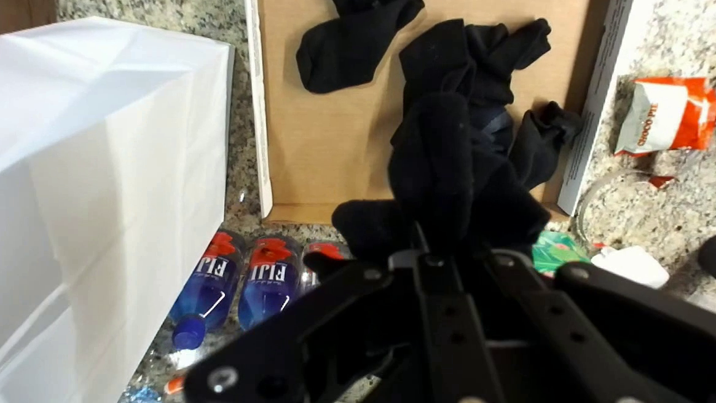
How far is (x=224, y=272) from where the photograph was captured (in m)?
0.522

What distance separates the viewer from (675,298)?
0.109 meters

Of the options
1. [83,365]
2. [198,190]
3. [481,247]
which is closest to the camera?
[481,247]

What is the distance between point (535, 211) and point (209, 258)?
453mm

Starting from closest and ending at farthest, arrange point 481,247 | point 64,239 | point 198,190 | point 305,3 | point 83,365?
point 481,247 → point 64,239 → point 83,365 → point 198,190 → point 305,3

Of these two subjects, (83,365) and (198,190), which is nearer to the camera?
(83,365)

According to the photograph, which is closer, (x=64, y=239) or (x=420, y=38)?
(x=64, y=239)

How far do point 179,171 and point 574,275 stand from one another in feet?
1.112

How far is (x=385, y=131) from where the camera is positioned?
55.1cm

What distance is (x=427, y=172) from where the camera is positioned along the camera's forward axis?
14.5 centimetres

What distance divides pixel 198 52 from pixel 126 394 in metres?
0.418

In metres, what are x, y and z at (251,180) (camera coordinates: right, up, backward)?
(-0.134, 0.027, -0.573)

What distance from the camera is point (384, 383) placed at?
0.088 metres

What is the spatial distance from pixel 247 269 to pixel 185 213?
14.2cm

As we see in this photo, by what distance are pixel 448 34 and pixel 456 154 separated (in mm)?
379

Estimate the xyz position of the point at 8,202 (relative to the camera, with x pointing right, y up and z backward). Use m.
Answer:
(-0.150, -0.001, -0.197)

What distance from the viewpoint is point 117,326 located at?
31.5 centimetres

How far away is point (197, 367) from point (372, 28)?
44.6 centimetres

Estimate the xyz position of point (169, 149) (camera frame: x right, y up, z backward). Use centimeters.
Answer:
(-14.5, 4.0, -35.1)

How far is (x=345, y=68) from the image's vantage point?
50.7cm

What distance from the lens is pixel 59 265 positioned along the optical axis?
23.7cm

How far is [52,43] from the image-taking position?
36.2cm

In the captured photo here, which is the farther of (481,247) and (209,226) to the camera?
(209,226)
